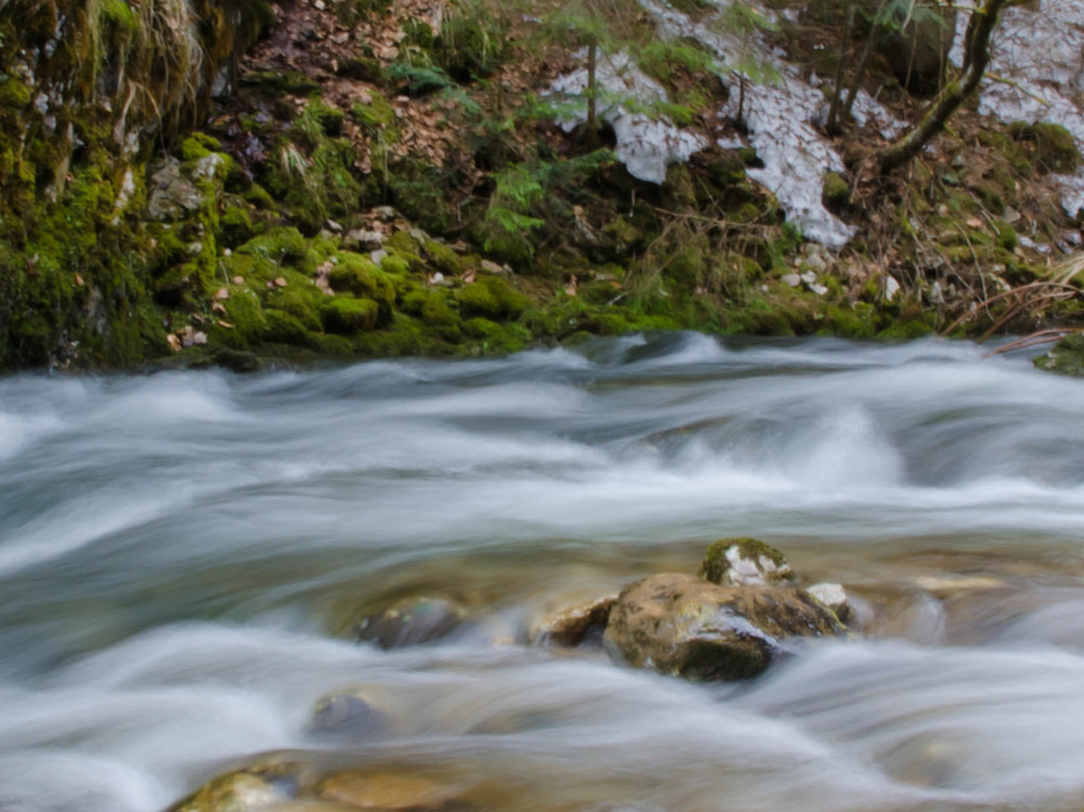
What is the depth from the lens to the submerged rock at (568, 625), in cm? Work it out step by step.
Opposite edges: (530, 631), (616, 600)
Physical size parallel to the image plane ≈ 27.7 cm
Size in pixels = √((616 - 530)² + (631 - 600)²) = 91 px
Focal length ≈ 1450 px
Distance from the camera = focal length · physical size / size in pixels = 1450 · 27.7 / 91 = 441.4 cm
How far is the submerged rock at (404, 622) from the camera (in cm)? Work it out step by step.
Opposite edges: (356, 630), (467, 612)
Physical size parallel to the image plane ≈ 36.6 cm
Size in pixels = √((467 - 356)² + (630 - 612)²) = 112 px
Distance from the camera = focal length · physical size / size in pixels = 1450 · 36.6 / 112 = 473.8 cm
